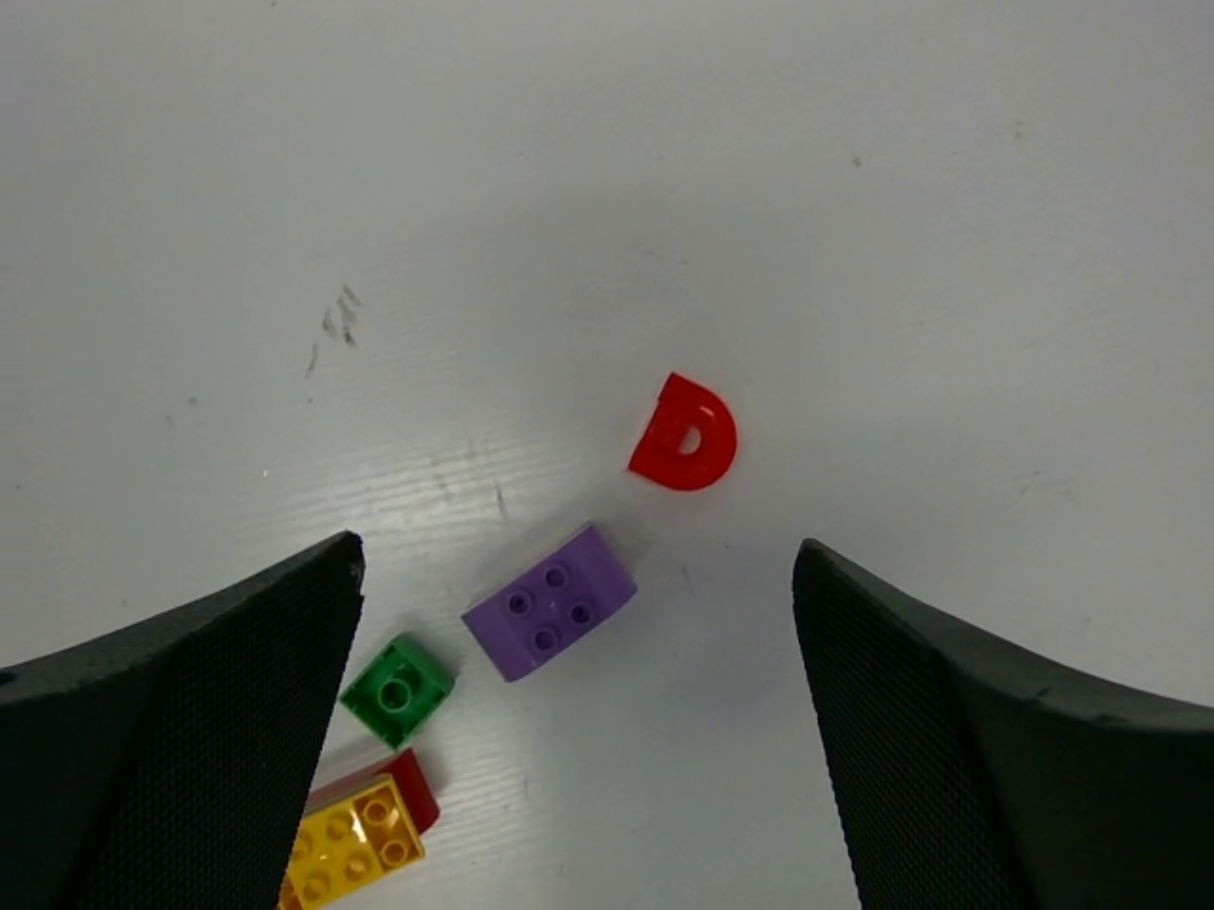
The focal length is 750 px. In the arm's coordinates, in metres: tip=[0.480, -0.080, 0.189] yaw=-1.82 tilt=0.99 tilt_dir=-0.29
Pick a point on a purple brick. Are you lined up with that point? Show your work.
Purple brick: at (551, 603)
Spot straight below the gripper: (567, 544)
Offset right in the image ~ -0.006 m
Offset up in the image ~ -0.022 m
Image right, in the arm's axes = (cos(yaw), sin(yaw)) = (cos(-1.82), sin(-1.82)) = (-0.247, -0.969)
Image up, in the arm's axes = (-sin(yaw), cos(yaw)) = (0.969, -0.247)
Move = offset right * image right + offset up * image up = -0.006 * (-0.247, -0.969) + (-0.022) * (0.969, -0.247) = (-0.020, 0.011) m
Target = tip + move = (0.480, -0.080) + (-0.020, 0.011) = (0.460, -0.069) m
Length of the move = sqrt((-0.020)**2 + 0.011**2) = 0.023 m
Lined up (within 0.02 m)? 0.023 >= 0.02, so no
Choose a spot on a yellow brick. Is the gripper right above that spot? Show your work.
Yellow brick: at (351, 846)
Spot straight below the gripper: (567, 544)
Offset right in the image ~ -0.077 m
Offset up in the image ~ -0.111 m
Image right, in the arm's axes = (cos(yaw), sin(yaw)) = (cos(-1.82), sin(-1.82)) = (-0.247, -0.969)
Image up, in the arm's axes = (-sin(yaw), cos(yaw)) = (0.969, -0.247)
Move = offset right * image right + offset up * image up = -0.077 * (-0.247, -0.969) + (-0.111) * (0.969, -0.247) = (-0.089, 0.102) m
Target = tip + move = (0.480, -0.080) + (-0.089, 0.102) = (0.391, 0.022) m
Length of the move = sqrt((-0.089)**2 + 0.102**2) = 0.135 m
Lined up (within 0.02 m)? 0.135 >= 0.02, so no
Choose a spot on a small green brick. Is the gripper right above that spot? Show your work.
Small green brick: at (399, 691)
Spot straight below the gripper: (567, 544)
Offset right in the image ~ -0.066 m
Offset up in the image ~ -0.060 m
Image right, in the arm's axes = (cos(yaw), sin(yaw)) = (cos(-1.82), sin(-1.82)) = (-0.247, -0.969)
Image up, in the arm's axes = (-sin(yaw), cos(yaw)) = (0.969, -0.247)
Move = offset right * image right + offset up * image up = -0.066 * (-0.247, -0.969) + (-0.060) * (0.969, -0.247) = (-0.042, 0.079) m
Target = tip + move = (0.480, -0.080) + (-0.042, 0.079) = (0.438, -0.001) m
Length of the move = sqrt((-0.042)**2 + 0.079**2) = 0.089 m
Lined up (within 0.02 m)? 0.089 >= 0.02, so no
